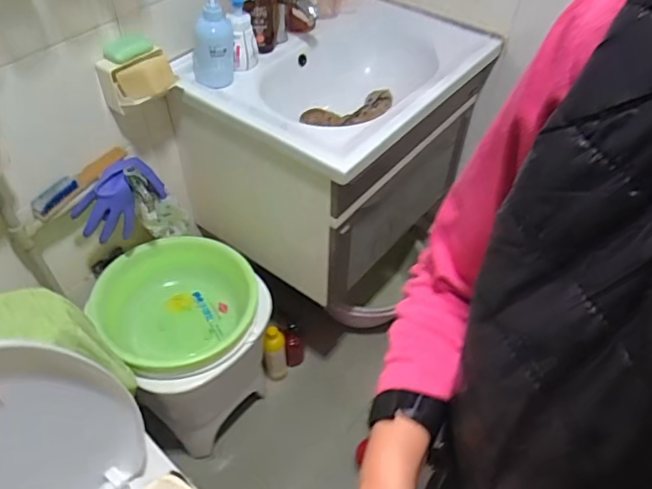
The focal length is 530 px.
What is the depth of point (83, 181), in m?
1.004
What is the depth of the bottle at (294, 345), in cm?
151.2
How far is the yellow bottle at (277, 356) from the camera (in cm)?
146.2
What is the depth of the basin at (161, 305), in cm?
116.4
